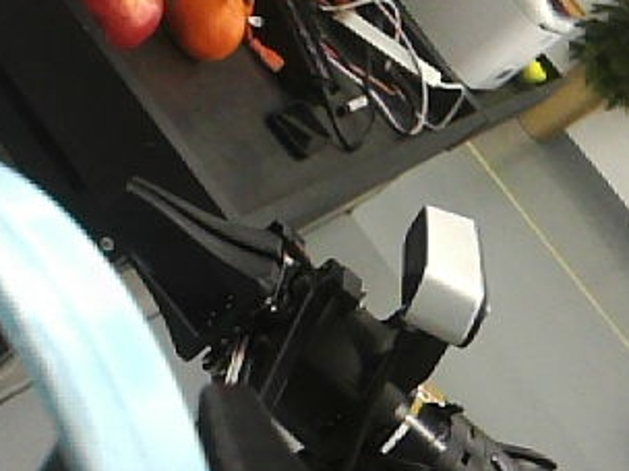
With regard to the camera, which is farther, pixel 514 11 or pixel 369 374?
pixel 514 11

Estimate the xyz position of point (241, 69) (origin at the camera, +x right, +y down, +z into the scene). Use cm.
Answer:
(-9.7, -22.1, 135.4)

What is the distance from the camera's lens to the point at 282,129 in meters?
1.323

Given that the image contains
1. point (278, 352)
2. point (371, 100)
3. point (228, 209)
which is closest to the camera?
point (278, 352)

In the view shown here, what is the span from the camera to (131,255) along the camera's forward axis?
45.0 centimetres

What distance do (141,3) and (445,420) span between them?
698 millimetres

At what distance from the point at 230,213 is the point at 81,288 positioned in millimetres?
825

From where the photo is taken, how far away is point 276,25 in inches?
58.14

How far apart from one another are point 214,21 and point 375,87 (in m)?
0.634

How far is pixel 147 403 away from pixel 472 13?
227.9 cm

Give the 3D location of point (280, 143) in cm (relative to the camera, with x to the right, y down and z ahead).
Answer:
(-4.3, -11.6, 130.3)

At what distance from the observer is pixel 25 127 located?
0.958 metres

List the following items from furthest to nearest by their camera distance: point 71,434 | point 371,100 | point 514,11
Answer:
1. point 514,11
2. point 371,100
3. point 71,434

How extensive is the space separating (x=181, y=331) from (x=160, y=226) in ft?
0.164

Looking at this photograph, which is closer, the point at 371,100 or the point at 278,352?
the point at 278,352

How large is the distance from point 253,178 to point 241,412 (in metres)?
1.066

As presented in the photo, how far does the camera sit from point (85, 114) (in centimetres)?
92.3

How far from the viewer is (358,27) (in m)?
1.817

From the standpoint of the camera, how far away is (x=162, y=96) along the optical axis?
1105mm

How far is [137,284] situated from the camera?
0.659m

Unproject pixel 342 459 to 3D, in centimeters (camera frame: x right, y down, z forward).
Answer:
(1.1, 9.4, 43.7)

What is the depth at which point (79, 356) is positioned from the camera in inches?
3.57
